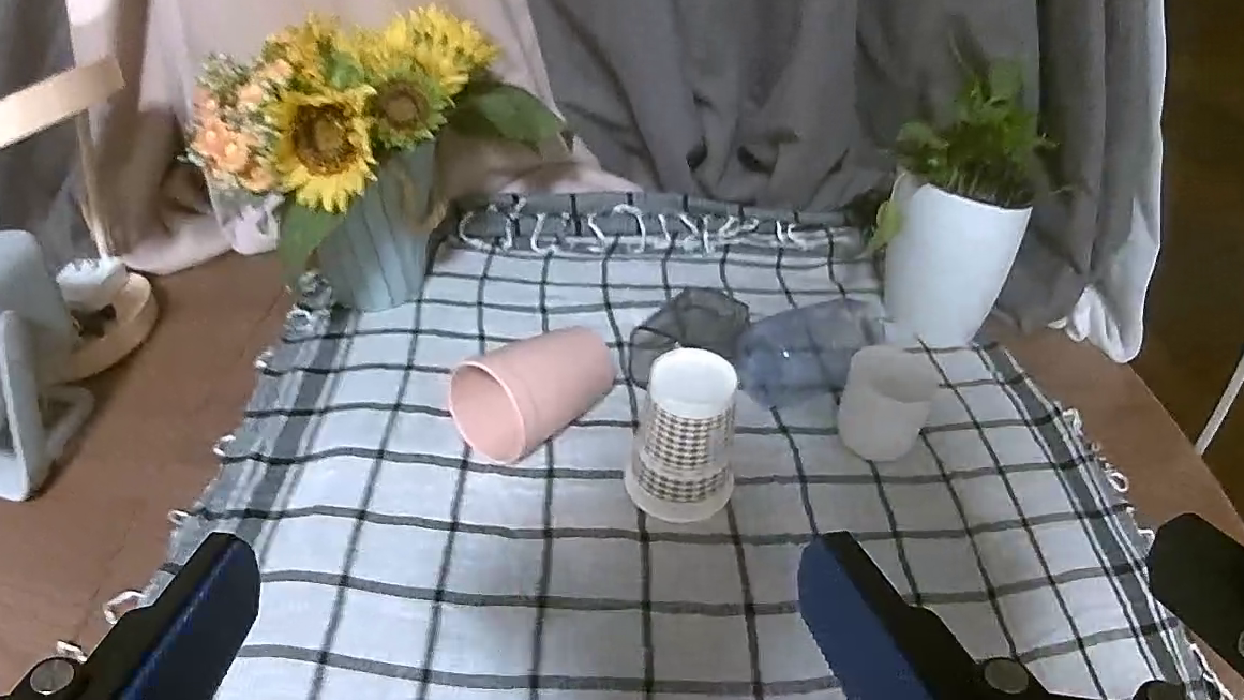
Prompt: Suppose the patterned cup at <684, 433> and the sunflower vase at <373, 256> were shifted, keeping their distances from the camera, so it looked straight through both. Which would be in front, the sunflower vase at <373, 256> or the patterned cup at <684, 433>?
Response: the patterned cup

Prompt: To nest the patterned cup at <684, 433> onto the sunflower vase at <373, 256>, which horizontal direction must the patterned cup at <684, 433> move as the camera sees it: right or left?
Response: left

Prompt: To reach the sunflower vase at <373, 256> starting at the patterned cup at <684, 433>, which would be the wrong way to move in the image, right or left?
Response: right

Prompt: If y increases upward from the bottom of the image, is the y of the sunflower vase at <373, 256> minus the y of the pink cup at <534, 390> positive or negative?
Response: positive

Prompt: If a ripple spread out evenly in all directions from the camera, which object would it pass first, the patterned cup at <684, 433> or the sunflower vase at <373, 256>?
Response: the patterned cup

